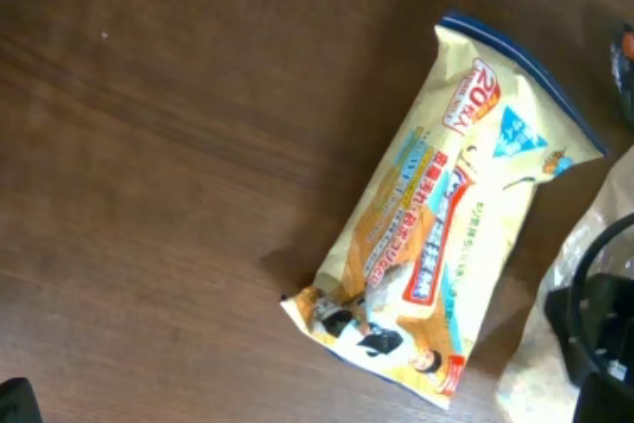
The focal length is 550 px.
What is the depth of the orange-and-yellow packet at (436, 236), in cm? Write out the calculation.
Actual span ≈ 19.4 cm
Edges: (364, 366), (535, 62)
Span in pixels = √((535 - 364)² + (366 - 62)²) = 349 px
Distance = focal length · actual span / span in pixels = 550 · 19.4 / 349 = 30.6 cm
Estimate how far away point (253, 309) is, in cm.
34.2
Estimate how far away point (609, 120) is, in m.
0.363
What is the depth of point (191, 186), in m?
0.324
